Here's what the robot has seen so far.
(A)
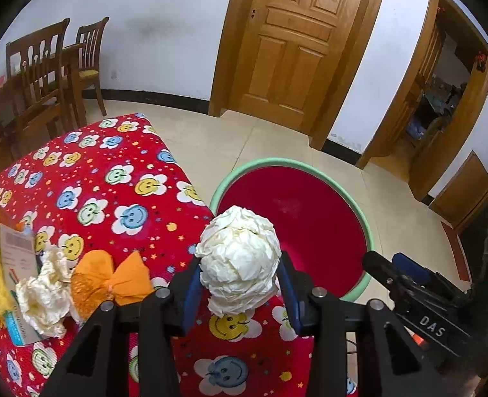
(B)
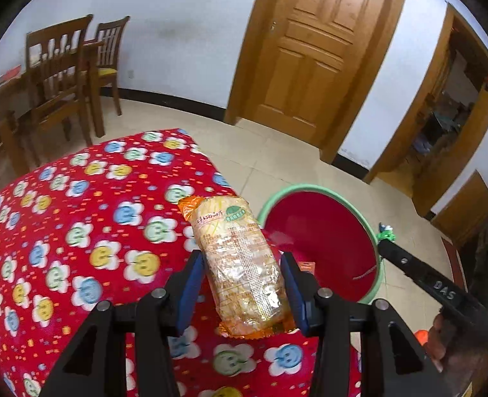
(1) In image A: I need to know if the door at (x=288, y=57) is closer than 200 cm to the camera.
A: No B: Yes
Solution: B
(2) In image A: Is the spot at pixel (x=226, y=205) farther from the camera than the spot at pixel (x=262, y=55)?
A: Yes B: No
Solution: B
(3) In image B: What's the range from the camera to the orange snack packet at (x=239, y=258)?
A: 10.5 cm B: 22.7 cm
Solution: A
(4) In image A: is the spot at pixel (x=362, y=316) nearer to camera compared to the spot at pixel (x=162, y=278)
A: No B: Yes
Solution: B
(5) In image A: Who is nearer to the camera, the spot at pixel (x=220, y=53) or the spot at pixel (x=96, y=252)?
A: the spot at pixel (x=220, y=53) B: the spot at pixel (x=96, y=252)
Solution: B
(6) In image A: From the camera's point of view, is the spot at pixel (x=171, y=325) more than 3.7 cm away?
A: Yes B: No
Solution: A
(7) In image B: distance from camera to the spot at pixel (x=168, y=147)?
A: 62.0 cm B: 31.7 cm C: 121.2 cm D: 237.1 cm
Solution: B
